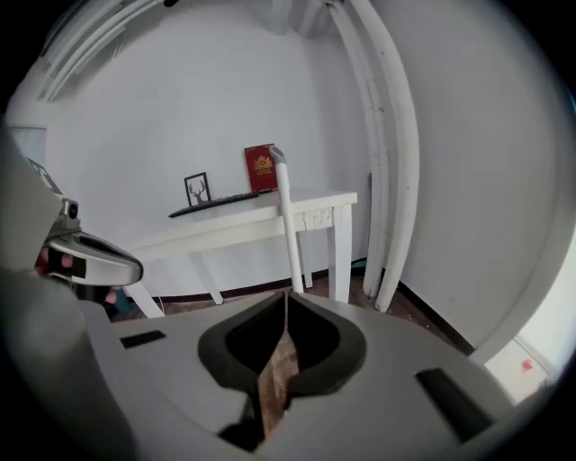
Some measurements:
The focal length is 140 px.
Give me the range from the camera to the spot at 364,209. Give it in centimeters. Leave out the unit. 96.7
What's the camera-distance offset of the spot at 255,275 beyond the spot at 193,117, in centimeters? Leave out the unit. 39.2
Which is at a greater distance from the camera, the spot at 394,241 or the spot at 357,237? spot at 357,237
Estimate depth: the spot at 360,182. Give it in centimeters. Leave out the unit. 89.6
From where this photo was taken, how far away is the spot at 382,267, in centimeters? Leave out the unit. 74.2
how far apart the spot at 364,209 and the spot at 193,117
Give it in centimeters. Leave out the unit. 134.0
What's the distance between the spot at 382,267 and the spot at 360,182, in centimeters? Leave out the unit. 60.9
